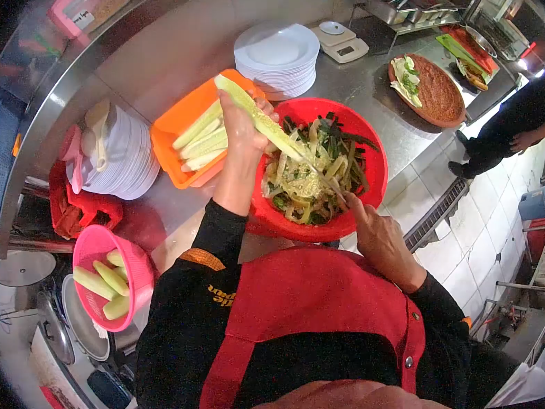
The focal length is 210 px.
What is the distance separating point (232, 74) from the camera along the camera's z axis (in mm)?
484

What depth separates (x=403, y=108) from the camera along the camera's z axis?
0.545 meters

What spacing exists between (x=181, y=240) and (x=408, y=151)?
0.687 m

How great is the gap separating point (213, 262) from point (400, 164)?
1.771 ft

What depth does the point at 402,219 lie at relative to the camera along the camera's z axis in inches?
51.40

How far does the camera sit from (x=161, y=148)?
0.496 m

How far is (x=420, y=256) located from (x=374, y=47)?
1.354 m

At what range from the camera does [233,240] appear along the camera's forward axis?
341mm

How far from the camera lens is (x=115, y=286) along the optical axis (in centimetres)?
42.8

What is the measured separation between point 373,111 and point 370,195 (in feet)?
1.045

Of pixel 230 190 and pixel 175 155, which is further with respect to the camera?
pixel 175 155

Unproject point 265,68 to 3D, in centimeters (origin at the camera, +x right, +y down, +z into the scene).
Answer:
(-2.4, -35.0, 47.1)

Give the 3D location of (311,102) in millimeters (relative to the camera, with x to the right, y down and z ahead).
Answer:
(88, -234, 444)

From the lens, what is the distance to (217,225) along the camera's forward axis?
335mm

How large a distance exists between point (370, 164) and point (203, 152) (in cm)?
42.2

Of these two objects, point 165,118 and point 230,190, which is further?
point 165,118

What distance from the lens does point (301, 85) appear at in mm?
531

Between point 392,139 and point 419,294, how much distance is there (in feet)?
1.479

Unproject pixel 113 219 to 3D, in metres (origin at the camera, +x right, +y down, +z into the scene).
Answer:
(-0.500, 0.047, 0.532)

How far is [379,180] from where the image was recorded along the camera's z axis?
0.401m
